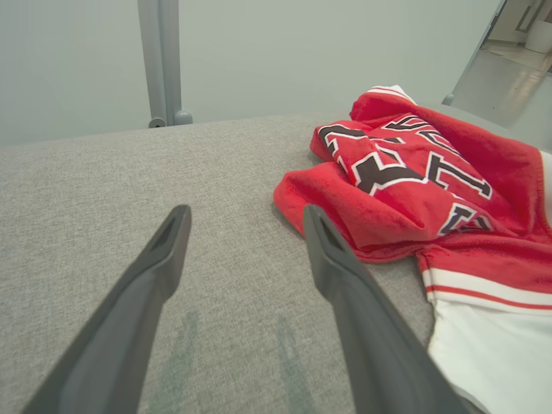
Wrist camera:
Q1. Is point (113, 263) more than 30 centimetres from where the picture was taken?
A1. No.

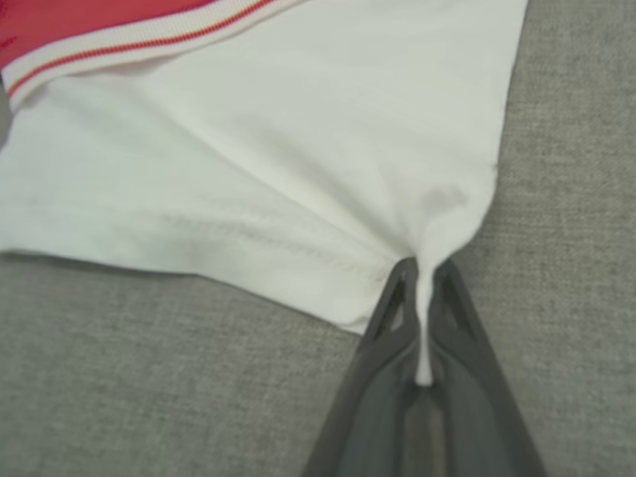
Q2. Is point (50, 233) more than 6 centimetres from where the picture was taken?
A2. Yes.

